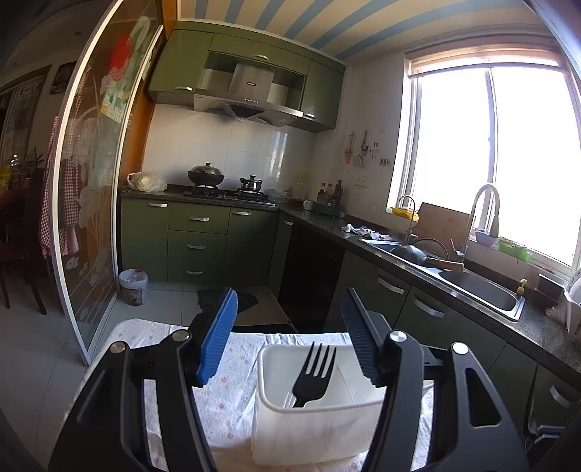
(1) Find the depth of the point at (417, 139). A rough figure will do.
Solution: Approximately 1.3 meters
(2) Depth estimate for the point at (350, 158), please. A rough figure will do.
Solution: Approximately 1.8 meters
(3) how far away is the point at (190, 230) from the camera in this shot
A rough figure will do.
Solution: Approximately 1.6 meters
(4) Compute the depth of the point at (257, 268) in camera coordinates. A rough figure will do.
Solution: Approximately 1.9 meters
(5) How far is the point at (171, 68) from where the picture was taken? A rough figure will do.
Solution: Approximately 1.2 meters
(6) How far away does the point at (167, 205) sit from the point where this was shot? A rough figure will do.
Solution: Approximately 1.4 meters
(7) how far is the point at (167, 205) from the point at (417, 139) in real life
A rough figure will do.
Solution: Approximately 1.9 meters
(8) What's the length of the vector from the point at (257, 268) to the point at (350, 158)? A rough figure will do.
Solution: Approximately 1.3 meters
